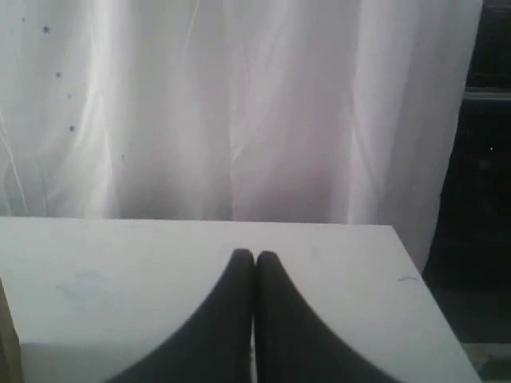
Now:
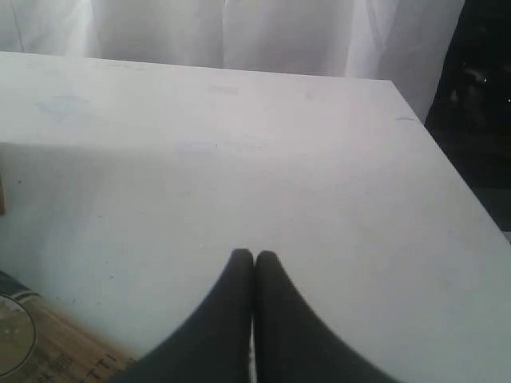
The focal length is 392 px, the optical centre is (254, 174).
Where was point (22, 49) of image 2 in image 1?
[47, 205]
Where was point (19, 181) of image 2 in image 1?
out of view
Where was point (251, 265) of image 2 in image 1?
on the gripper
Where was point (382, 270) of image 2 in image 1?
out of view
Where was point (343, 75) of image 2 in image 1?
[346, 215]
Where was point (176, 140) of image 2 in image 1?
hidden
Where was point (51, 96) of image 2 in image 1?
[73, 268]
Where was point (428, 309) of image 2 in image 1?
out of view
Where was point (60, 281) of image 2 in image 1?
out of view
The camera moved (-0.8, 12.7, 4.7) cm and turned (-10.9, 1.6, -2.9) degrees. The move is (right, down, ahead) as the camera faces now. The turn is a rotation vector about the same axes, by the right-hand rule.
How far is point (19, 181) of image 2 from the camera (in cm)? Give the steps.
Match in image 1: out of view, so can't triangulate
Depth by eye: about 40.6 cm
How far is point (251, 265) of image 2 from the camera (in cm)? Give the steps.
Match in image 1: it moves with the camera, so can't triangulate
Depth by eye: about 10.4 cm
